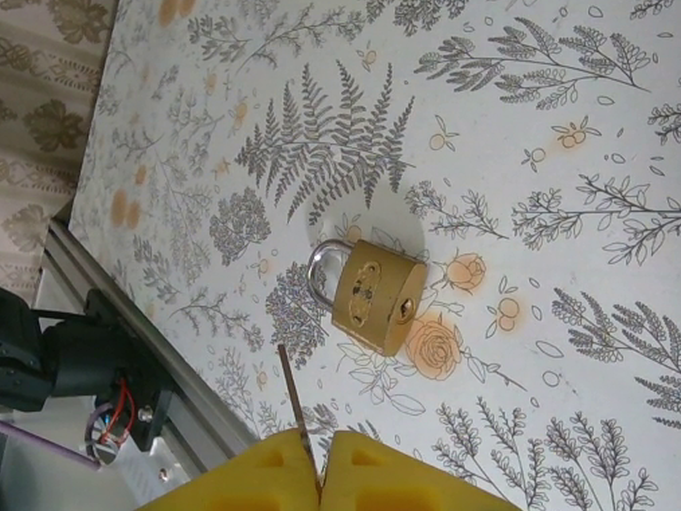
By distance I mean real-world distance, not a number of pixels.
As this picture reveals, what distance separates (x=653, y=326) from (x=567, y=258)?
38 millimetres

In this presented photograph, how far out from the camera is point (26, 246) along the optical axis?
687 mm

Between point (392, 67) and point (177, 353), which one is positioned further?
point (177, 353)

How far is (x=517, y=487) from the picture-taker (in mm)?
211

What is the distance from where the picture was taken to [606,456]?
0.190 m

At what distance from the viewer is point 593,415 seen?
0.195m

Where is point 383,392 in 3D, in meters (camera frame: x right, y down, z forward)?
(0.021, 0.069, 0.263)

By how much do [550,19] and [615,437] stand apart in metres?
0.167

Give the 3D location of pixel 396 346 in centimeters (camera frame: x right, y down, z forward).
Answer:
(2.7, 4.4, 25.5)

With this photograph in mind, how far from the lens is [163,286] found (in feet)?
1.449

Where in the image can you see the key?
[294, 403]

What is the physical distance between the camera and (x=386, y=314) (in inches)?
9.66

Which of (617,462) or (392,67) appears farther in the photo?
(392,67)

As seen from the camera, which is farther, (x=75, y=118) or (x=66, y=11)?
(x=75, y=118)

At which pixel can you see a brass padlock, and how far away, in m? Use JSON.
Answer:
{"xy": [374, 295], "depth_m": 0.251}

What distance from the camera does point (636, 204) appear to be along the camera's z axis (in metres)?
0.192

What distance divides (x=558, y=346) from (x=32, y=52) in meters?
0.684

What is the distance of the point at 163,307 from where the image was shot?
0.438 metres

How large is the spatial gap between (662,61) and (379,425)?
0.195 m
